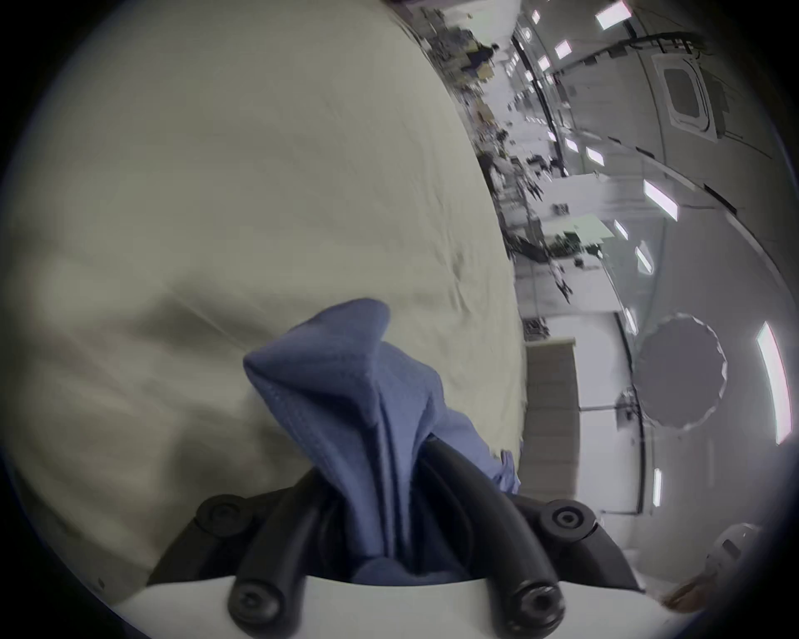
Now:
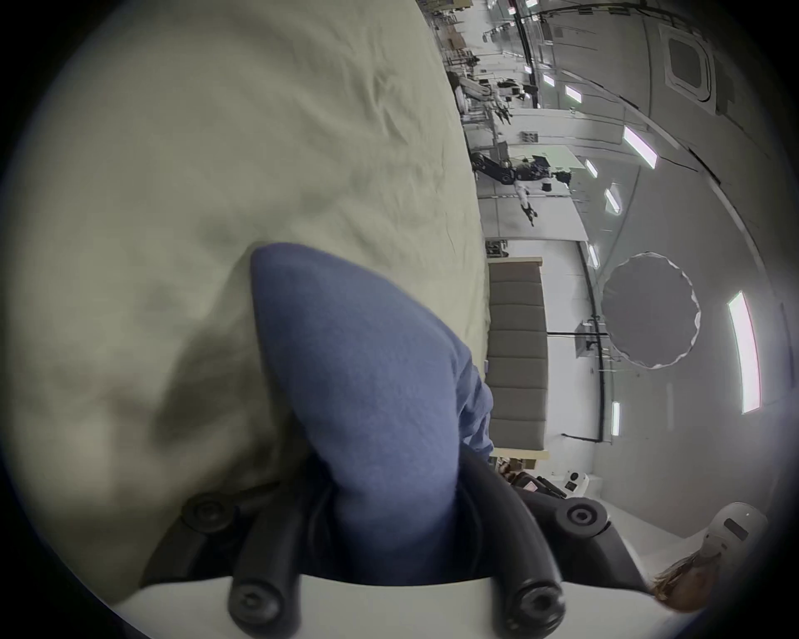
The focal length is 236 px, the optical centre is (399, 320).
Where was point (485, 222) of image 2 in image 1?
[522, 304]
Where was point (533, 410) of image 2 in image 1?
[564, 483]
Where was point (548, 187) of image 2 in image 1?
[580, 263]
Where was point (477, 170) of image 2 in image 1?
[514, 251]
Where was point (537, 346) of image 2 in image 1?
[569, 423]
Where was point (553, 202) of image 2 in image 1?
[586, 276]
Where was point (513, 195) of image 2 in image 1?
[549, 273]
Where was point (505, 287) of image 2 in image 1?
[541, 369]
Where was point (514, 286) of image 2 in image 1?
[550, 367]
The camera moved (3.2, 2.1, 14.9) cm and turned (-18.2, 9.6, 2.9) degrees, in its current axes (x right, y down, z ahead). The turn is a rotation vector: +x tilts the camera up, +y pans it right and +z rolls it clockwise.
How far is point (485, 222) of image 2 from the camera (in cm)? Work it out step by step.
Match in image 1: (522, 304)
Lens distortion: too large to triangulate
Depth ≈ 304.5 cm
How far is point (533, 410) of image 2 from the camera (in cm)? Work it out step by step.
Match in image 1: (564, 483)
Lens distortion: too large to triangulate
Depth ≈ 102.4 cm
